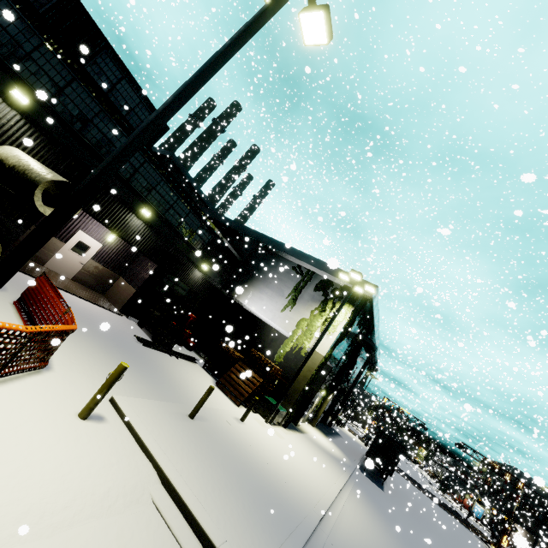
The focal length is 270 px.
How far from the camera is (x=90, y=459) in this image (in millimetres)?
5000

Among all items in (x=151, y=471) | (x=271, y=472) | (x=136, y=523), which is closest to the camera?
(x=136, y=523)

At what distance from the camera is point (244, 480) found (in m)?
7.72

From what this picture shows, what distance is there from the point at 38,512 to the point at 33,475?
574mm

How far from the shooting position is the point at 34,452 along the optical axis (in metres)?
4.39

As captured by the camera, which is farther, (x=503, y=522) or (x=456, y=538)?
(x=503, y=522)

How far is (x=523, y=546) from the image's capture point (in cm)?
331

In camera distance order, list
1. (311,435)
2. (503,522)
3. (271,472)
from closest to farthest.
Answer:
(271,472), (311,435), (503,522)

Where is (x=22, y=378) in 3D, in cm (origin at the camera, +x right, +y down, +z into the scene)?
(-525, 219, 572)

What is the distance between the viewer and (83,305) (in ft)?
42.1

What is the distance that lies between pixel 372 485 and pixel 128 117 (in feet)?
95.1

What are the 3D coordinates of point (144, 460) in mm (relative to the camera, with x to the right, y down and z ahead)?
(-2815, 4041, 5945)

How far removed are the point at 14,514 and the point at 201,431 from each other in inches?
225

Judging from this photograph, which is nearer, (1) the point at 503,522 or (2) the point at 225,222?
(2) the point at 225,222

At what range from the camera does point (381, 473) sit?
85.7ft

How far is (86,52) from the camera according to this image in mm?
6055

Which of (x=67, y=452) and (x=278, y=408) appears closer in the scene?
(x=67, y=452)

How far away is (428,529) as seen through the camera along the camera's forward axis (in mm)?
19547

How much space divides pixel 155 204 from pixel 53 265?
6.03 m

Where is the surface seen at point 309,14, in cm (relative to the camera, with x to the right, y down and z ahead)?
(79, -574, 605)

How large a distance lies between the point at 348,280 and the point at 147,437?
14.0 metres

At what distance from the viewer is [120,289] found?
54.6ft

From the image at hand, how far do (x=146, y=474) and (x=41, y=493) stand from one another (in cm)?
211
